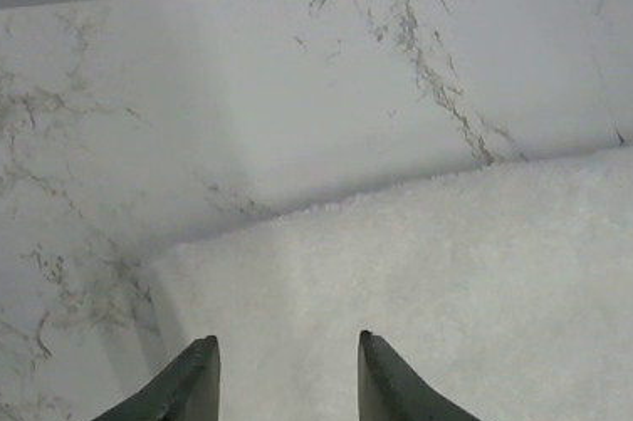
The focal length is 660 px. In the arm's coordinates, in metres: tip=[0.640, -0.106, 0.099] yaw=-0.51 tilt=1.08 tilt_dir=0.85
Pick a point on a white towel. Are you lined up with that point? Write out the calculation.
White towel: at (613, 306)
Going straight down, the gripper lands at: (202, 361)
Error right in the image ~ 0.182 m
Error up in the image ~ 0.024 m
Image right, in the arm's axes = (cos(yaw), sin(yaw)) = (cos(-0.51), sin(-0.51)) = (0.873, -0.488)
Image up, in the arm's axes = (-sin(yaw), cos(yaw)) = (0.488, 0.873)
Move = error right * image right + error up * image up = 0.182 * (0.873, -0.488) + 0.024 * (0.488, 0.873) = (0.171, -0.068) m
Target = tip + move = (0.640, -0.106) + (0.171, -0.068) = (0.811, -0.174) m
Distance to move = sqrt(0.171**2 + (-0.068)**2) = 0.184 m
Lined up (within 0.02 m)? 0.184 >= 0.02, so no
